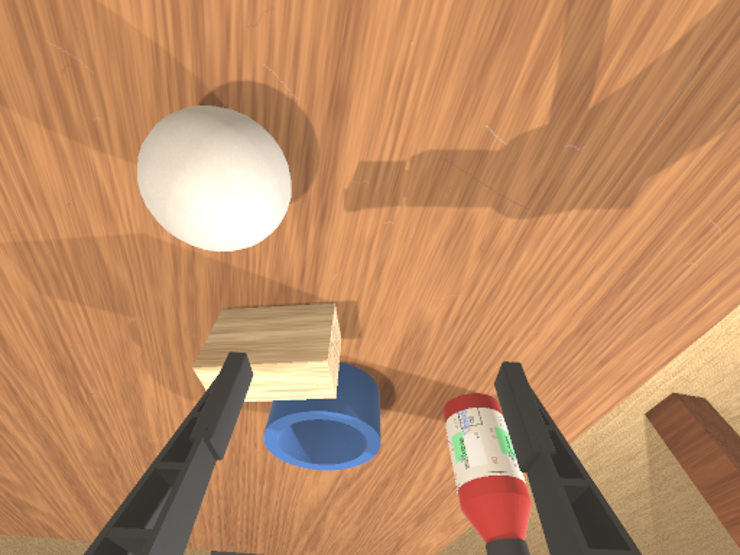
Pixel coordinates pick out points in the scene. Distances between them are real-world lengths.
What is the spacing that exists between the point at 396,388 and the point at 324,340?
0.413 ft

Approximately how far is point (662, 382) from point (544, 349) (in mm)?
1563

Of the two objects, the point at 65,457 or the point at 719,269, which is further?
the point at 65,457

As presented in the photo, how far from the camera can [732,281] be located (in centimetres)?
23.9

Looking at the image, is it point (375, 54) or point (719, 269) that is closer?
point (375, 54)

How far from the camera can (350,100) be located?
17.1cm

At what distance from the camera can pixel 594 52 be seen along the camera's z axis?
15.8cm

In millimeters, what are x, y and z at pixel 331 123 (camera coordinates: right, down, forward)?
(-20, -82, 177)

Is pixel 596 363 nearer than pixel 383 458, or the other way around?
pixel 596 363

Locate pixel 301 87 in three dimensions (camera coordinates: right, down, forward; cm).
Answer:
(-3.4, -9.5, 16.7)

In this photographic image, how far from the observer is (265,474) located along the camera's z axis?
16.78 inches

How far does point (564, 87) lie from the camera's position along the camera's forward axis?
0.17 meters

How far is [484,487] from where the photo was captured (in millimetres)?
258

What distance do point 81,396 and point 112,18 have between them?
0.33m

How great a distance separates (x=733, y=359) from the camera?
1.29m

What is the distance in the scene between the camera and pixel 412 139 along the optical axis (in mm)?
182

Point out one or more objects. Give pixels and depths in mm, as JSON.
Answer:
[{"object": "block", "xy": [278, 350], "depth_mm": 218}, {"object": "bottle", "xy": [487, 473], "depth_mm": 264}, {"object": "ball", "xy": [214, 178], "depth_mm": 132}]

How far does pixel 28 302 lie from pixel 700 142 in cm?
45.4
